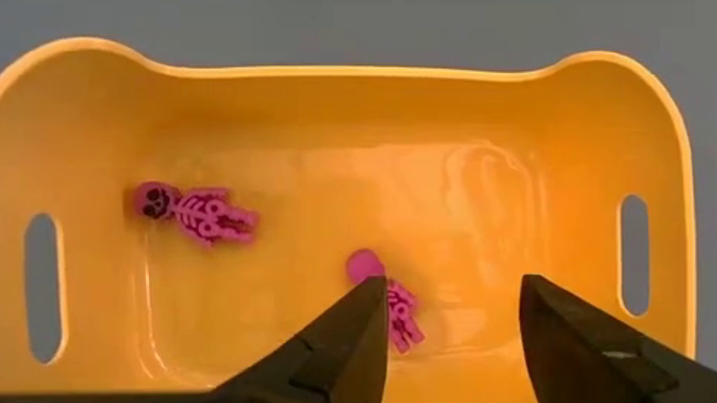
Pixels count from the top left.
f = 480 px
Question: distance from fingertips to the yellow tray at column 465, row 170? A rough figure will do. Answer in a sentence.
Answer: The gap is 62 mm.

